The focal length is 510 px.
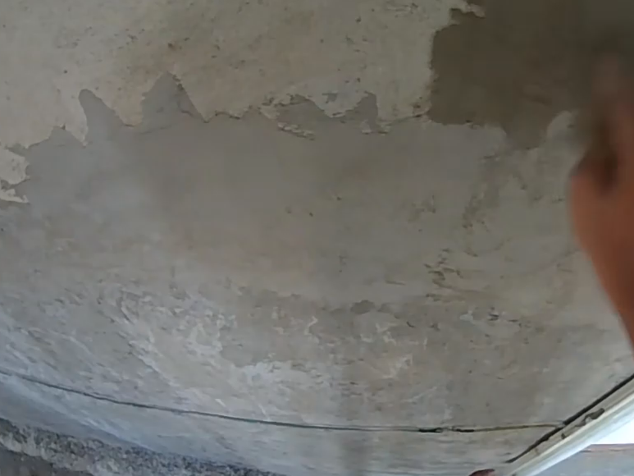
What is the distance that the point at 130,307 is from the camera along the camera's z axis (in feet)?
2.623

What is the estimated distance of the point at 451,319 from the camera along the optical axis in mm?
685

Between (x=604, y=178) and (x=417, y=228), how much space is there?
0.289 metres

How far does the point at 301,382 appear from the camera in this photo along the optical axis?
0.961 metres

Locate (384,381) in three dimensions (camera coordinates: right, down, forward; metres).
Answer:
(0.120, 0.265, 0.909)

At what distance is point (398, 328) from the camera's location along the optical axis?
2.393 feet

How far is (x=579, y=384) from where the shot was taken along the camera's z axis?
83.3 centimetres

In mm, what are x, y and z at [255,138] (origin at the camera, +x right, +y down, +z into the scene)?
(-61, -92, 469)

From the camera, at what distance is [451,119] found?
1.346ft

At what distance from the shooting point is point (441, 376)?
85.9cm

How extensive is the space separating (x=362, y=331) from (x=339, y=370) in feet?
0.557

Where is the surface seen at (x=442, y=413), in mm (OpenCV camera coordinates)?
(257, 374, 1008)

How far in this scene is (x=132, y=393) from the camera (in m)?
1.216

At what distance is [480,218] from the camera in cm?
50.2
